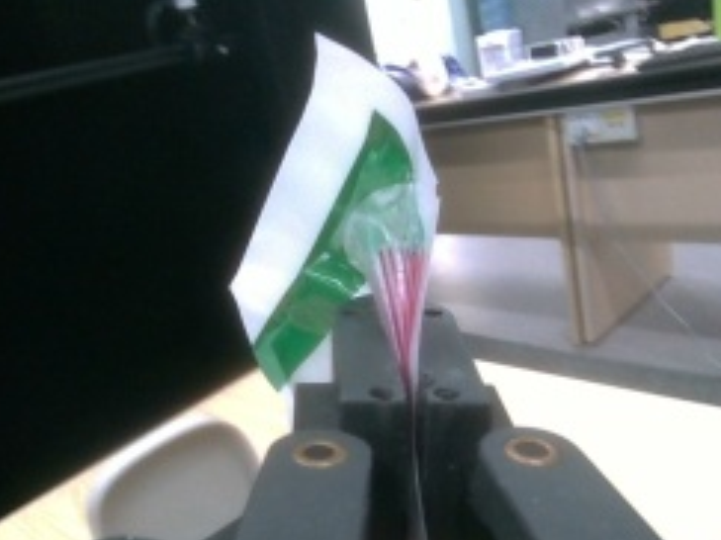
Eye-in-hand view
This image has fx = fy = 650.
### what's the real distance the point at (609, 422) to the point at (396, 212)
44.6 cm

### Estimate the camera's range to the point at (609, 422).
50.0 cm

### The point at (713, 75) closer than the point at (396, 212)? Write 1 for yes and 0 for no.
0

### distance camera the point at (535, 229)
198.0 cm

### How much is the distance from the point at (54, 120) to the point at (713, 75)?
142.0 cm

### Farther one, the point at (54, 120) or the point at (197, 470)?
the point at (54, 120)

### Distance from camera to the point at (565, 78): does it exceed 300 cm? Write 1 for yes and 0 for no.
0

### Determine the distance from the point at (565, 78) to the point at (197, 470).
175.5 cm

